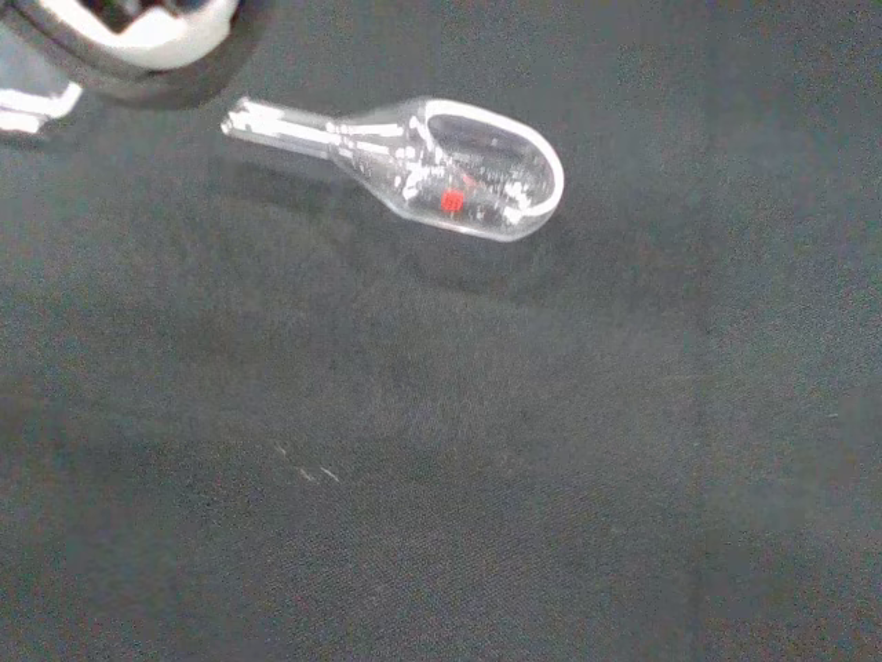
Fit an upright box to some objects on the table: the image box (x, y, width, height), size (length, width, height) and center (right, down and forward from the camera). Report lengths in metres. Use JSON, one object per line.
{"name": "clear glass object", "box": [222, 98, 342, 143], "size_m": [0.110, 0.033, 0.028], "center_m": [-0.017, -0.055, 0.264]}

